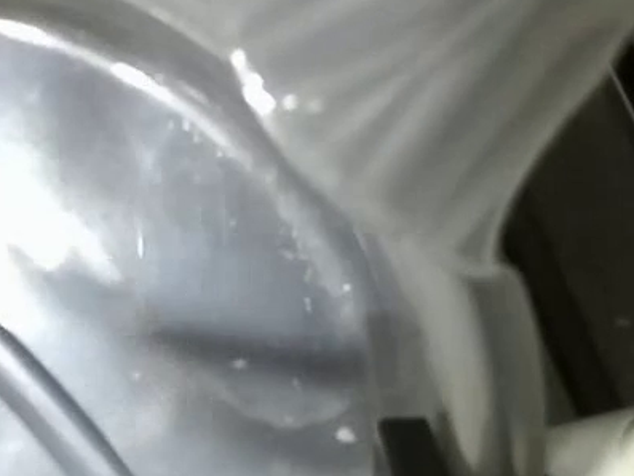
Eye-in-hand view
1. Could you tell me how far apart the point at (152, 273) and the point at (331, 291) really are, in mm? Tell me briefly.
It's about 31 mm.
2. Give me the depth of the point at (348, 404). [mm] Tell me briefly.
186 mm or so.
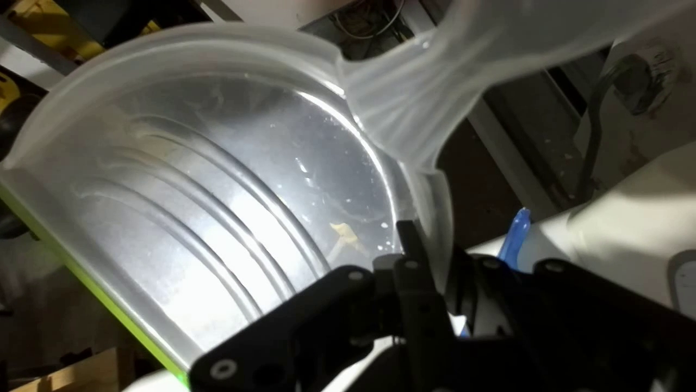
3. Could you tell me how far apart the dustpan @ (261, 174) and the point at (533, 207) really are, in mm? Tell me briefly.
It's about 955 mm.
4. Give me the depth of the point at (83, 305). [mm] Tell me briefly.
1520 mm or so.
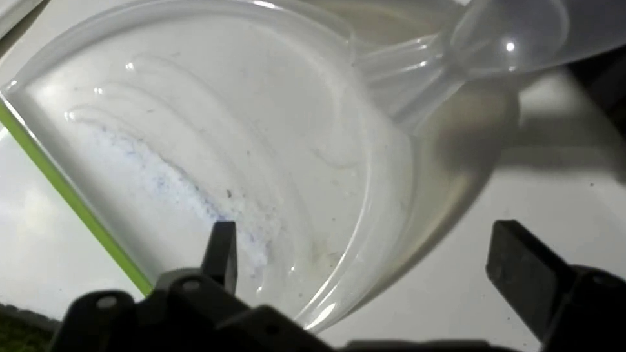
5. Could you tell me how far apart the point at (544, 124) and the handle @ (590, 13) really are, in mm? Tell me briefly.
It's about 56 mm.
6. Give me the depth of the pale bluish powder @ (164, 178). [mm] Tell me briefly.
255 mm or so.
